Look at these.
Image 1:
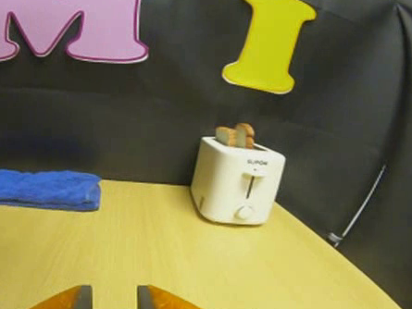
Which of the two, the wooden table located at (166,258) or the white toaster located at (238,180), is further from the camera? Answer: the white toaster
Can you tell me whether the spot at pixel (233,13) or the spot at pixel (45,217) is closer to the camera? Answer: the spot at pixel (45,217)
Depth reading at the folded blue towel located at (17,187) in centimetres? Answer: 49.6 centimetres
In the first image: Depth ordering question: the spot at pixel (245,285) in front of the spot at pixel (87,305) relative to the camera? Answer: no
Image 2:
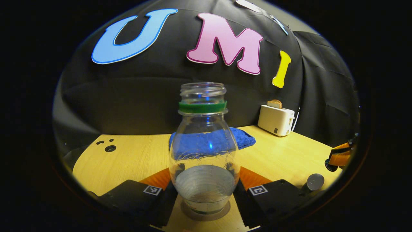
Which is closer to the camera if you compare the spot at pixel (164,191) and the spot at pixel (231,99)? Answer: the spot at pixel (164,191)
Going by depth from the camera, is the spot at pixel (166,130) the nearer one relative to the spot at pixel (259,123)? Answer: yes
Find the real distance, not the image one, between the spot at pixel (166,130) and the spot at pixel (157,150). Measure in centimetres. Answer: 10.0 centimetres
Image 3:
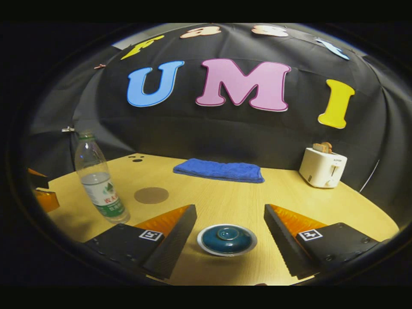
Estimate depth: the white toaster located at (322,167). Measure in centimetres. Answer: 36.1 centimetres
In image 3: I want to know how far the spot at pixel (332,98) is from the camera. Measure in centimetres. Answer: 36.6 centimetres
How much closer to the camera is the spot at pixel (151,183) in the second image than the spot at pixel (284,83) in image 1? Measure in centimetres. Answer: 57.6 centimetres
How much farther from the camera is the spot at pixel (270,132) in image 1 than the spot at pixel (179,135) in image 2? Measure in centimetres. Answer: 60.4 centimetres
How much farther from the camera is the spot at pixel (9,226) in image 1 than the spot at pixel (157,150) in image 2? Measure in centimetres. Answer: 7.2 centimetres
